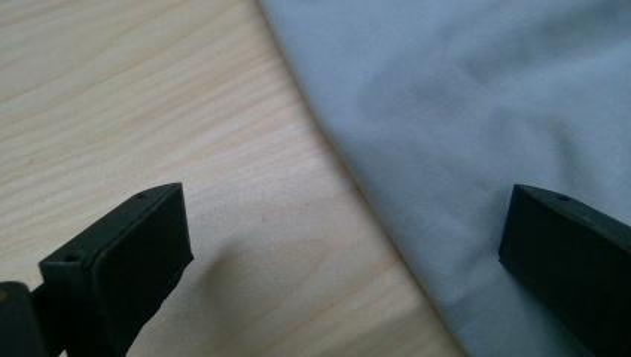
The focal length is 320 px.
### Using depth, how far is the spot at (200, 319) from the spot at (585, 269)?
9.8 centimeters

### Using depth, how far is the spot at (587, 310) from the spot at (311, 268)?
6.7 centimeters

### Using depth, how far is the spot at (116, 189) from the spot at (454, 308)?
11.7 centimeters

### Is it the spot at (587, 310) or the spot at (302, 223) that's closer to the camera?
The spot at (587, 310)

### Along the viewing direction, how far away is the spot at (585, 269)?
6.5 centimeters

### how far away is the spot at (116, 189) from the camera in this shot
11.6 centimeters

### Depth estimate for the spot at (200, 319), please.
9.7 centimeters

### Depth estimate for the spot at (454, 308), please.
8.3 centimeters

